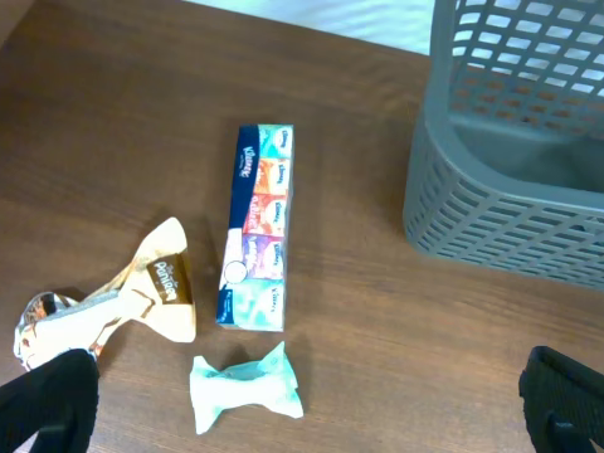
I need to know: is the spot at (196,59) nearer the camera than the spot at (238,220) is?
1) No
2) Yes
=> 1) No
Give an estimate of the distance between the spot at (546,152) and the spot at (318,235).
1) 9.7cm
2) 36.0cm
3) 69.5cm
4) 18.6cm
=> 2) 36.0cm
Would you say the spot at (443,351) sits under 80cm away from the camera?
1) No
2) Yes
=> 2) Yes
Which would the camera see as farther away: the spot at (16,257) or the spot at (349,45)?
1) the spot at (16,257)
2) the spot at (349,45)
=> 2) the spot at (349,45)
